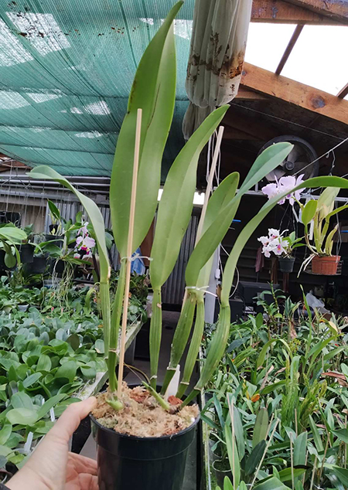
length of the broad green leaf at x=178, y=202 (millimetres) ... 256
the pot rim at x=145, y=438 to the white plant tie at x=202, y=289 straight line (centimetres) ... 19.9
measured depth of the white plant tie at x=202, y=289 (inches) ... 22.6
